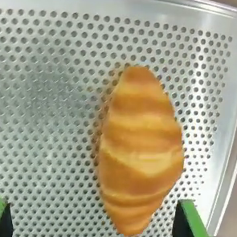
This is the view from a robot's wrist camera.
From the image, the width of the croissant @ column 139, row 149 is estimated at 2.6in.
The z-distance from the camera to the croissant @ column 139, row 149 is 7.9in.
